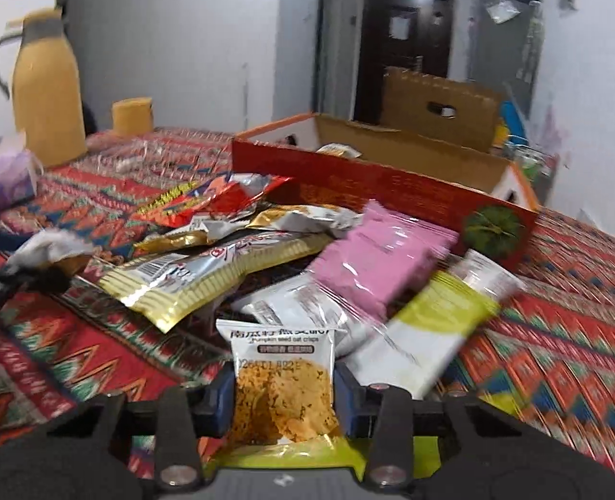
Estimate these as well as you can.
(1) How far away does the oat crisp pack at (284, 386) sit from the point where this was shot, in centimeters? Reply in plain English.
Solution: Around 12.1 cm.
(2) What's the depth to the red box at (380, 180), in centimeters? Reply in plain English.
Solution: The camera is 33.4 cm from the red box at (380, 180).
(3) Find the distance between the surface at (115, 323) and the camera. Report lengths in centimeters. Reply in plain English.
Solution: Estimated at 21.7 cm.
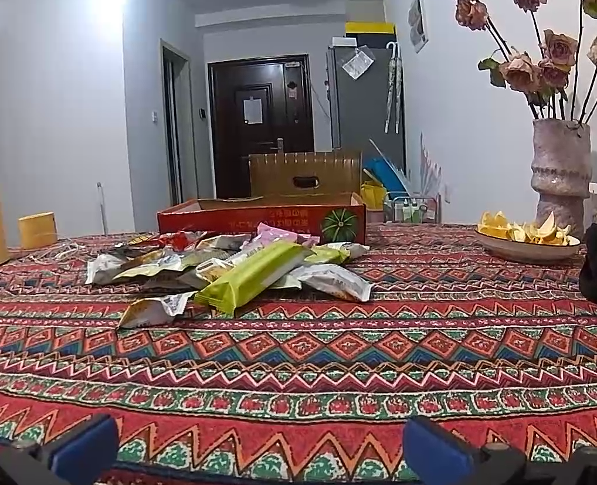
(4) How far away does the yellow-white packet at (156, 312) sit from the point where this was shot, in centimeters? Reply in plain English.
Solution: Around 38.2 cm.
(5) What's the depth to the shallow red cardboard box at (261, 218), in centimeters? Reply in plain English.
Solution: The camera is 66.8 cm from the shallow red cardboard box at (261, 218).
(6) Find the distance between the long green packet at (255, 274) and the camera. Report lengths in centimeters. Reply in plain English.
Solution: Estimated at 43.5 cm.
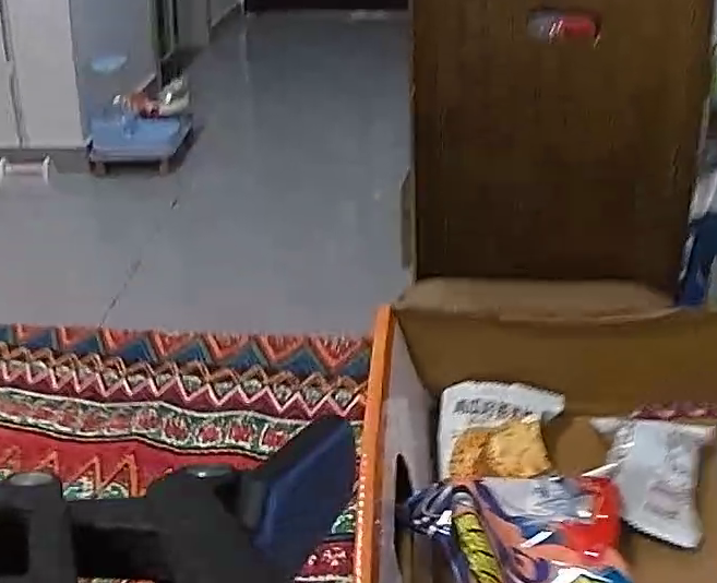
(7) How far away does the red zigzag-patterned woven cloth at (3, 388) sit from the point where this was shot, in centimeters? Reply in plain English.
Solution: Around 46.6 cm.
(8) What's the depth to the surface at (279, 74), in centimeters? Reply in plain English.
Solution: The camera is 354.4 cm from the surface at (279, 74).
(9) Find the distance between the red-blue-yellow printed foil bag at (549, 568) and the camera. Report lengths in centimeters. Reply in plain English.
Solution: Estimated at 28.0 cm.
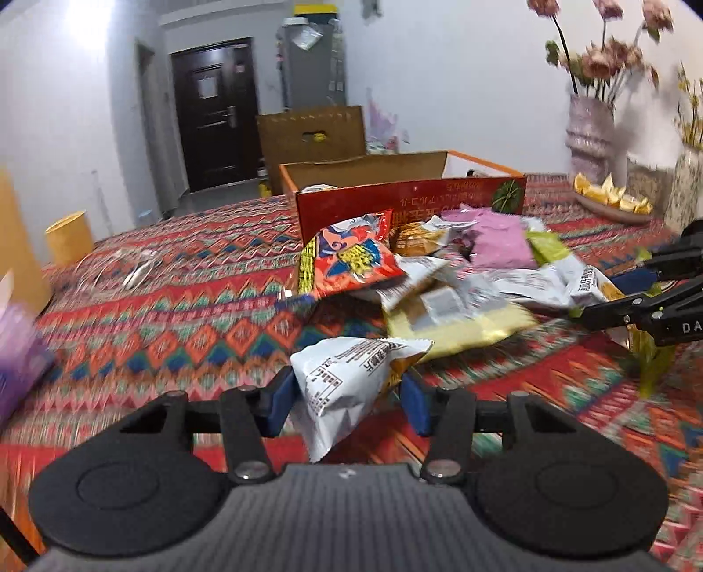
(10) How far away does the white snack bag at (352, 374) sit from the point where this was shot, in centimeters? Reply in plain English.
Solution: Around 13.2 cm.
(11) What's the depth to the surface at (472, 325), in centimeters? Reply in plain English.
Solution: The camera is 19.3 cm from the surface at (472, 325).
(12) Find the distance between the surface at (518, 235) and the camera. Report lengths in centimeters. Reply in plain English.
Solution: Estimated at 31.3 cm.
